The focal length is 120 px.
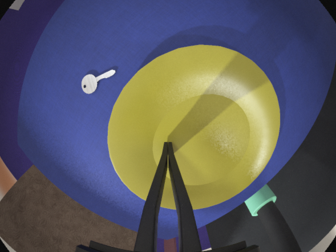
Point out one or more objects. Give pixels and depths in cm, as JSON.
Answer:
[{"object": "key", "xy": [93, 81], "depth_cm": 11.7}, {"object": "plate", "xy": [199, 121], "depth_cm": 13.9}]

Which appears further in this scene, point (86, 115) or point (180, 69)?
point (86, 115)

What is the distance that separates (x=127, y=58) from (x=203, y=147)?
0.448 ft

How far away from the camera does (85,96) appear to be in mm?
125

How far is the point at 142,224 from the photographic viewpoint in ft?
0.198

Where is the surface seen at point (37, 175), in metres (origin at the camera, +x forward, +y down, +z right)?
(0.254, 0.184, -0.504)

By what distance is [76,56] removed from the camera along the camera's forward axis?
106mm

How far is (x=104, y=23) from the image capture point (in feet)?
0.312

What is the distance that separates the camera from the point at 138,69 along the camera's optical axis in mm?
119

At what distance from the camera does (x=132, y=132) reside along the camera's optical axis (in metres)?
0.131

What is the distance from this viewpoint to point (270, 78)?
4.90 inches

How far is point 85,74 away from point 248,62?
0.606ft

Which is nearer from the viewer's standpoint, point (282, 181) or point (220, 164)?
point (220, 164)

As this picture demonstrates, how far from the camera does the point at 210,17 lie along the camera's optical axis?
98 mm

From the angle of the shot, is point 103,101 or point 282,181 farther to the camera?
point 282,181

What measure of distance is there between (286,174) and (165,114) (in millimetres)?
608

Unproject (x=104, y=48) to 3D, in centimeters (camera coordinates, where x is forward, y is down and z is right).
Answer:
(10.7, -8.7, -7.1)

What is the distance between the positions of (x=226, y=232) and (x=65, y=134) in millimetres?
679
